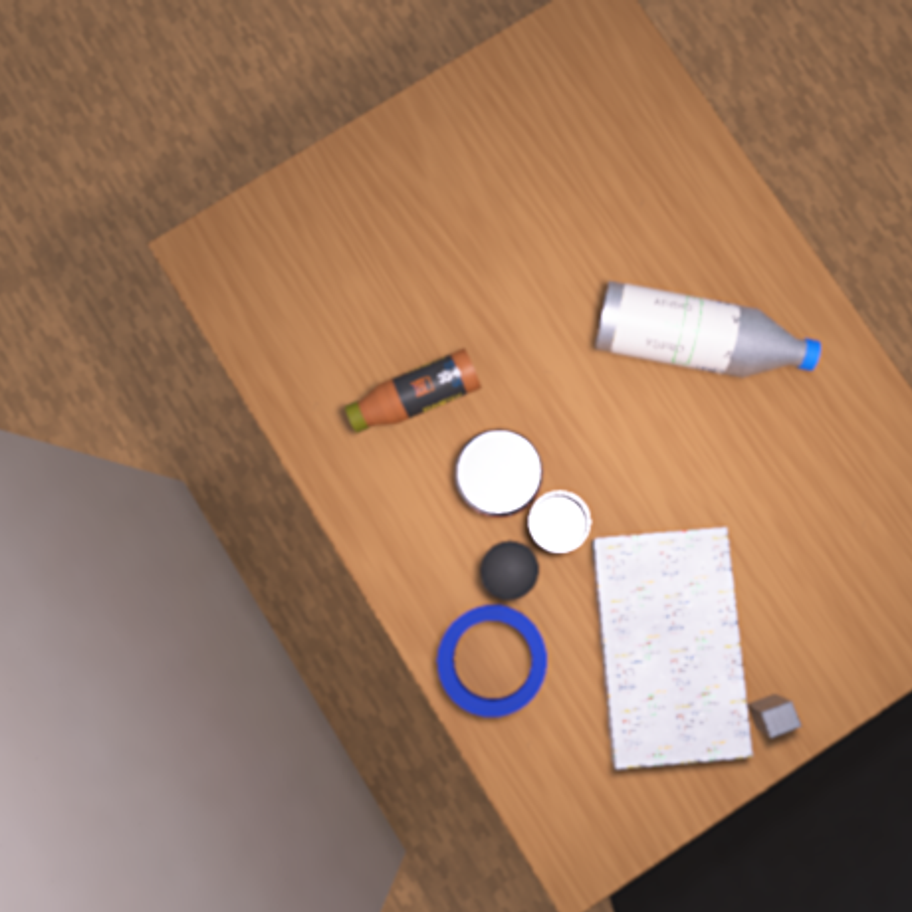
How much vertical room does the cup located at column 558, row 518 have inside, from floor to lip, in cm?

4.3

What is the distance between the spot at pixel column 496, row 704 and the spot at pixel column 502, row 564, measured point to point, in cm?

13.6

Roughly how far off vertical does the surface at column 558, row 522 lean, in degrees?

90

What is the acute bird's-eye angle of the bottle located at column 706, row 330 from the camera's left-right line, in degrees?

12

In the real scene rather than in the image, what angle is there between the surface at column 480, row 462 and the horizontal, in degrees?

0

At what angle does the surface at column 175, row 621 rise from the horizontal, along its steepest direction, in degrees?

90

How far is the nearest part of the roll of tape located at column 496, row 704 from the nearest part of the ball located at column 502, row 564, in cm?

0.7

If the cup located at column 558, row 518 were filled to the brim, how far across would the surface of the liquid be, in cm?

5.3

